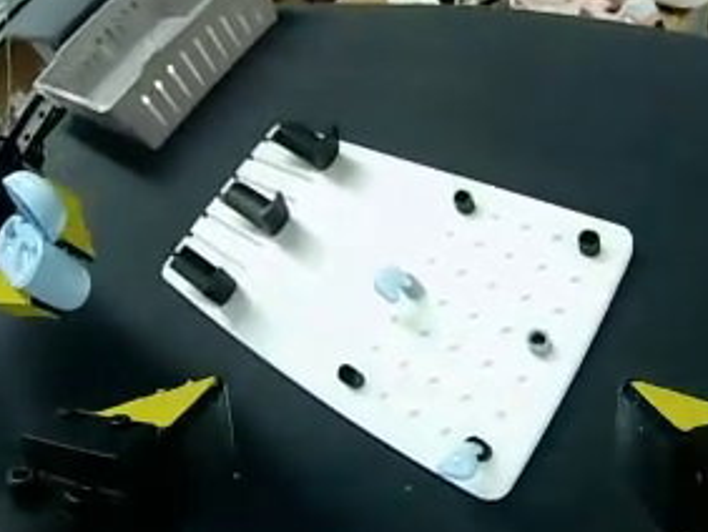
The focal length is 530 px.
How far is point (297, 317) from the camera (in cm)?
30.9
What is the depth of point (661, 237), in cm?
27.3
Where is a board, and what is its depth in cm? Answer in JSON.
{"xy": [520, 259], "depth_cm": 28.5}
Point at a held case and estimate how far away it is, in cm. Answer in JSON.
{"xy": [43, 259], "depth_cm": 16.4}
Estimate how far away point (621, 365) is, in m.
0.239
